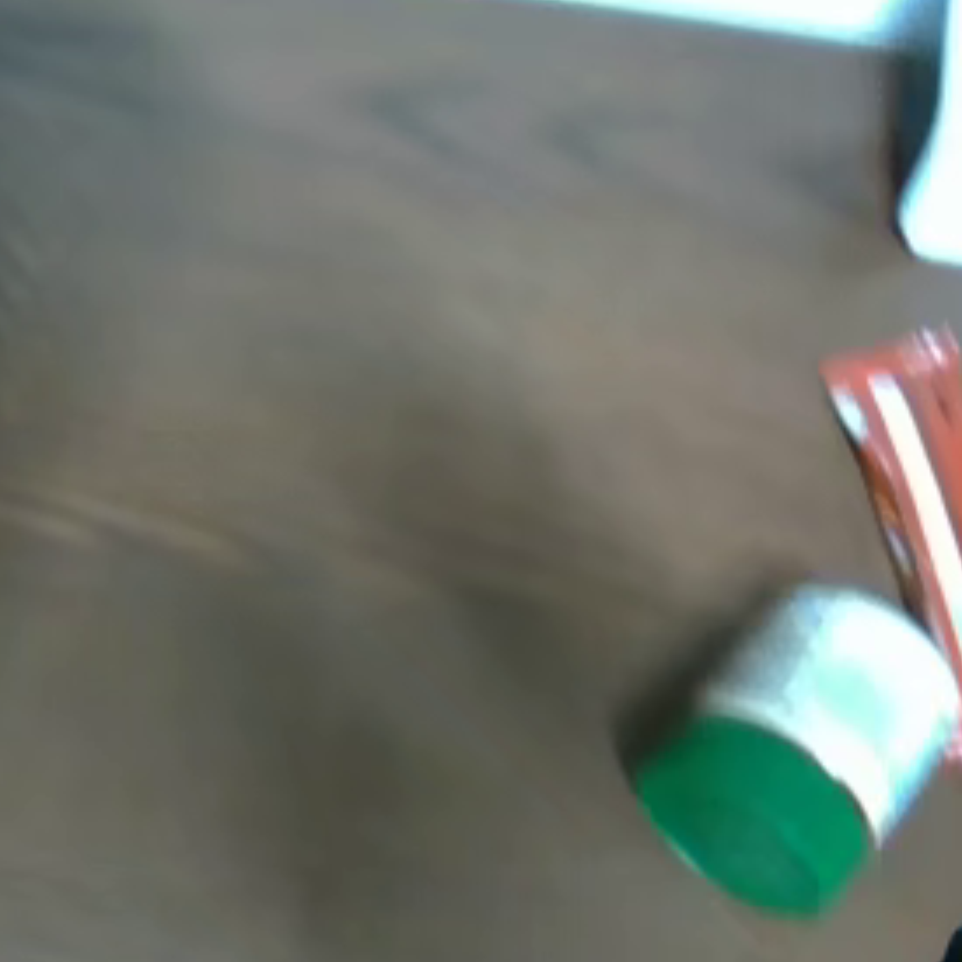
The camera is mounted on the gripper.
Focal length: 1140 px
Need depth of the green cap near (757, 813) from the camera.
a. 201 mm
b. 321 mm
b
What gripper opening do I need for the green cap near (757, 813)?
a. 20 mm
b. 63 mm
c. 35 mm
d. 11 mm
b
